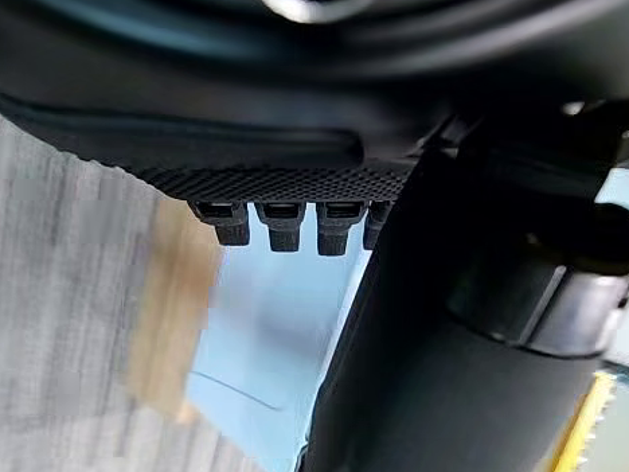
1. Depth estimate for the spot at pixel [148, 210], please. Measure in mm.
789
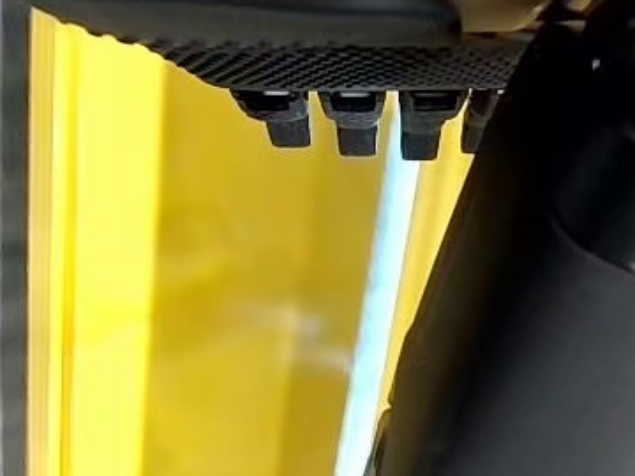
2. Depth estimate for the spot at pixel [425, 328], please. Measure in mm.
71
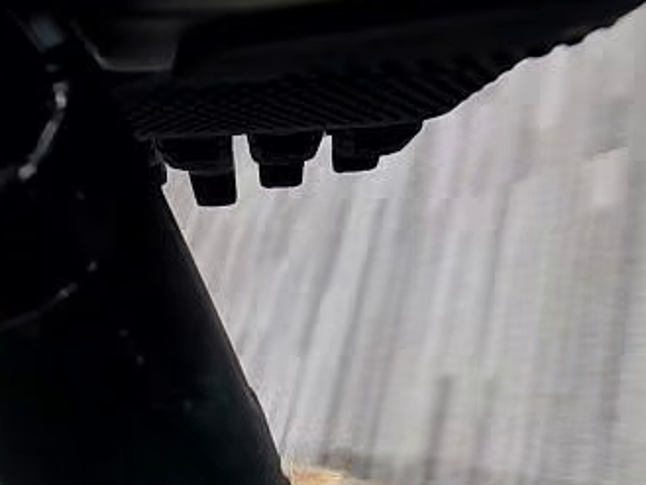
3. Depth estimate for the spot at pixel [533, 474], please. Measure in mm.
670
